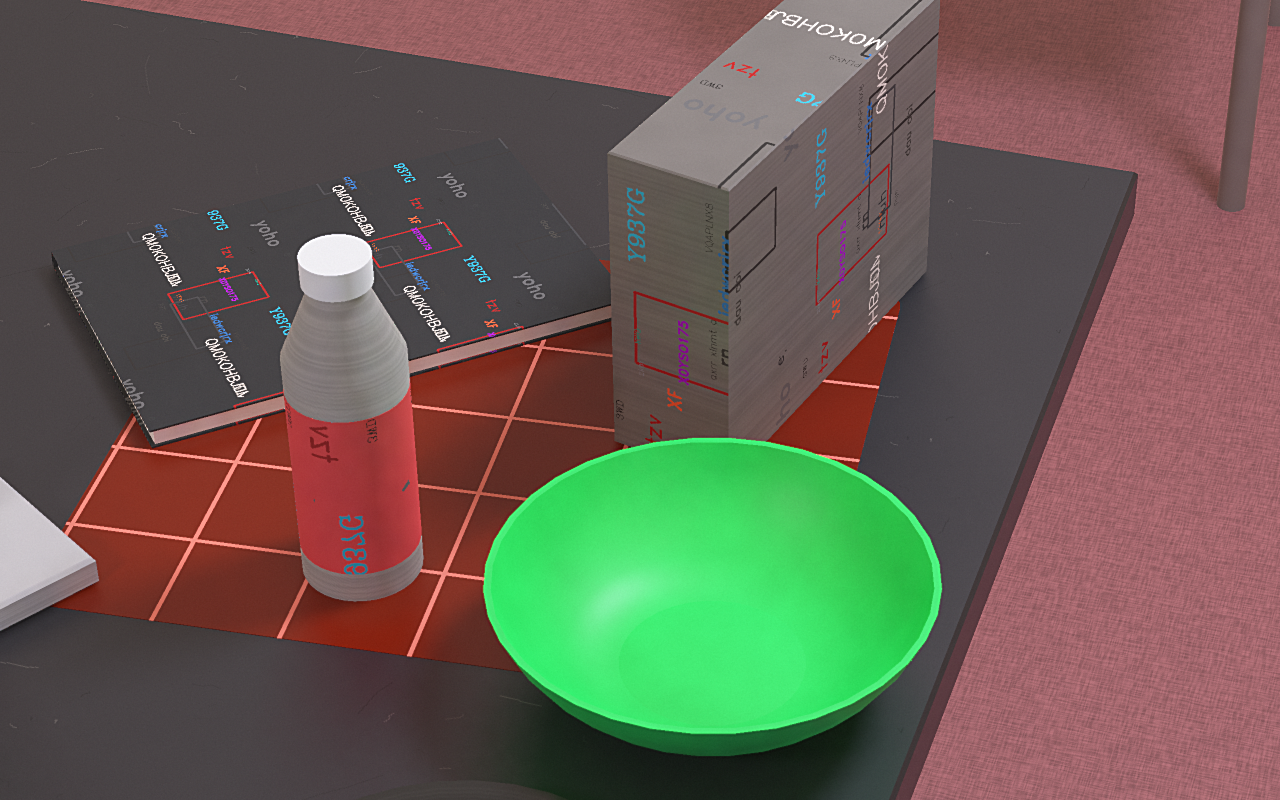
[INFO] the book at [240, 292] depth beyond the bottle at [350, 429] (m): 0.2
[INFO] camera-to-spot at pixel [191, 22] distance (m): 1.7
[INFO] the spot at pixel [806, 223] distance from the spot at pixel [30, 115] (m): 0.5
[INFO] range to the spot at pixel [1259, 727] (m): 2.3
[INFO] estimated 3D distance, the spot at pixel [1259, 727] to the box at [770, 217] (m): 1.2
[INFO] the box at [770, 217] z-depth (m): 1.3
